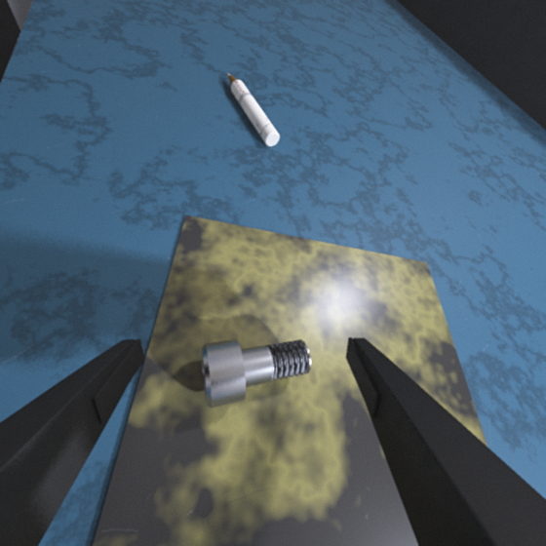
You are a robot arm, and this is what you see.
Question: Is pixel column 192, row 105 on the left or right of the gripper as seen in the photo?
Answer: Left

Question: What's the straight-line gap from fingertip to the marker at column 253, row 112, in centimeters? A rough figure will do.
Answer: 25 cm

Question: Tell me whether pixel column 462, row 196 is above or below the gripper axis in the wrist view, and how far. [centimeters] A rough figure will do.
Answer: 5 cm up

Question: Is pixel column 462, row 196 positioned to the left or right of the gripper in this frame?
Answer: Right

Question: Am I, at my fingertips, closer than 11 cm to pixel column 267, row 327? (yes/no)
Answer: Yes

